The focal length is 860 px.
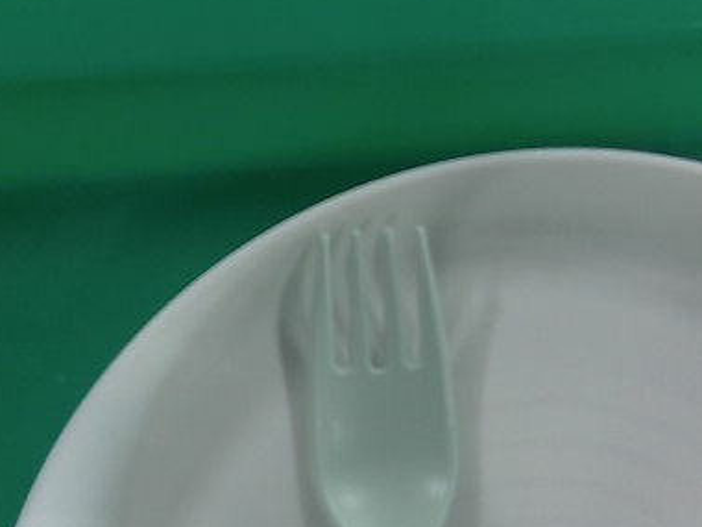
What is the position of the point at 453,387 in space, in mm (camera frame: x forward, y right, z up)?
(148, 18, -22)

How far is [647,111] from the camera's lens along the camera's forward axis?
147 millimetres

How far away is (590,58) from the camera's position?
0.131 meters

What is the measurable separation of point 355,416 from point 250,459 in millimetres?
21

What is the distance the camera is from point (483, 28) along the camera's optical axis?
4.97 inches

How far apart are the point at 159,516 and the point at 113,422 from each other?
2.1cm

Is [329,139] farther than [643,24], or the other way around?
[329,139]

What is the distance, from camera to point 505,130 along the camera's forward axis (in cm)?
14.9

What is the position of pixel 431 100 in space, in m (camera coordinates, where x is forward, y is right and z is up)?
(0.140, 0.013, 0.026)

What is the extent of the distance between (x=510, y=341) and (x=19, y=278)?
0.089m

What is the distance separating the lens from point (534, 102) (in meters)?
0.142

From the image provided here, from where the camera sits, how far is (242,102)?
0.138 metres

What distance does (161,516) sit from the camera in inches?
5.78

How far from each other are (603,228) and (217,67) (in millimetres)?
67

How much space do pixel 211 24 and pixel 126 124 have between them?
0.025 metres

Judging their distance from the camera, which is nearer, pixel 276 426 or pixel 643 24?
pixel 643 24

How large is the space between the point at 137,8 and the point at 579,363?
92 millimetres

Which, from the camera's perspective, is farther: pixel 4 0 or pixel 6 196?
pixel 6 196

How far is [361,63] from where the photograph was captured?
127 millimetres

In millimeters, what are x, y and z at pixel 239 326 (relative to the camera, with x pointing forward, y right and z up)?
(141, -18, -10)

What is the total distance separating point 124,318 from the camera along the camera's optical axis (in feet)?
0.516
